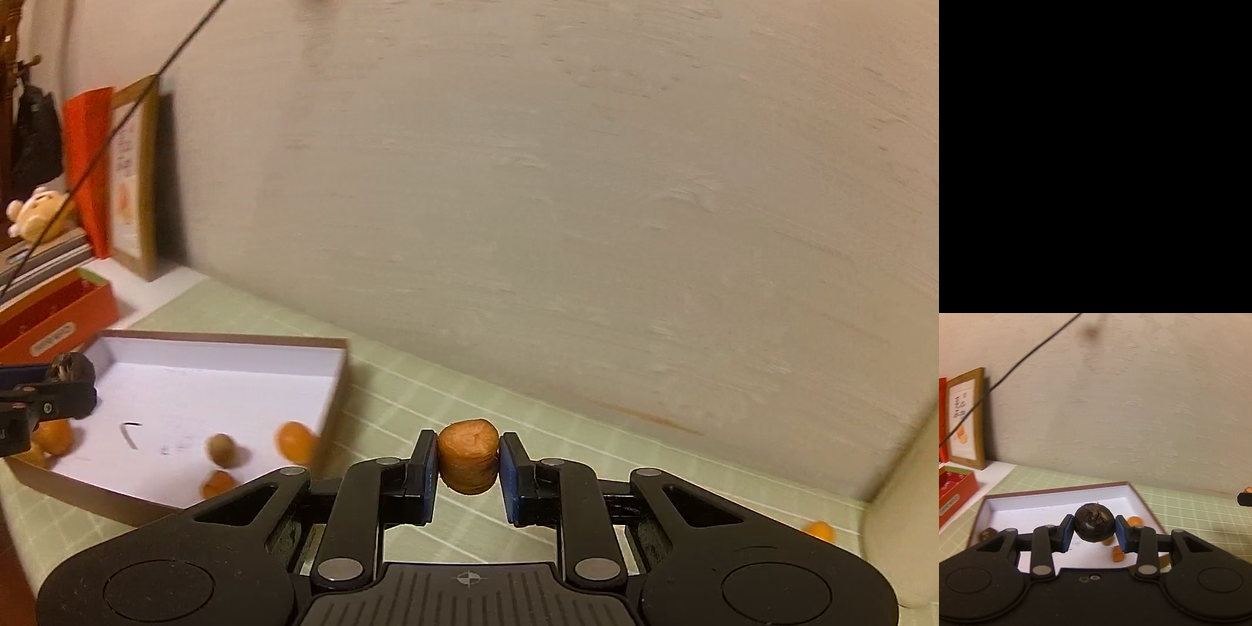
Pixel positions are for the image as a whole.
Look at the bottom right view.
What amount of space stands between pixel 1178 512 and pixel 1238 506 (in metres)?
0.21

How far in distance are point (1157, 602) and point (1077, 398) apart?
0.45 metres

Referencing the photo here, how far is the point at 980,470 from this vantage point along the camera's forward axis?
20.21 inches

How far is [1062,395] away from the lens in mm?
437

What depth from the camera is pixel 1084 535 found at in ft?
0.42

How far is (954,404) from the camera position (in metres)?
0.48

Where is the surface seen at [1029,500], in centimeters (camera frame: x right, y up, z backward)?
(-14.0, -6.4, -35.6)

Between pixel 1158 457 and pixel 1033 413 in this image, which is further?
pixel 1033 413

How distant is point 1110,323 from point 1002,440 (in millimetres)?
488

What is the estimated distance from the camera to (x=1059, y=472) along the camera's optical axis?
0.50 meters

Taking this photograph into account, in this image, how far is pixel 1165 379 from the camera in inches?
13.95

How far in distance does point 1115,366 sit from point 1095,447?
0.22m

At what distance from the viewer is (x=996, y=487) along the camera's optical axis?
0.43 meters

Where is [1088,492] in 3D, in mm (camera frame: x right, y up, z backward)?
(-15, -49, -383)

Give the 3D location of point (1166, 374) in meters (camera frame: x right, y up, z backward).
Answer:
(0.163, 0.219, -0.349)

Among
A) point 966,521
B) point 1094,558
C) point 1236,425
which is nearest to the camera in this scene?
point 1094,558

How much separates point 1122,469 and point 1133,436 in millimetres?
97

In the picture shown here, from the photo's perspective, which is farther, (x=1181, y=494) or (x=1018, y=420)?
(x=1018, y=420)

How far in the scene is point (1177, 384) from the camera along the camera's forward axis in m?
0.35

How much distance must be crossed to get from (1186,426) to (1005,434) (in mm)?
541

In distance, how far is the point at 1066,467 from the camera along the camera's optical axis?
0.53 metres

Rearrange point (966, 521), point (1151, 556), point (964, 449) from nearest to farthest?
point (1151, 556)
point (966, 521)
point (964, 449)

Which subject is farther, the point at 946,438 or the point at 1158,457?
the point at 1158,457
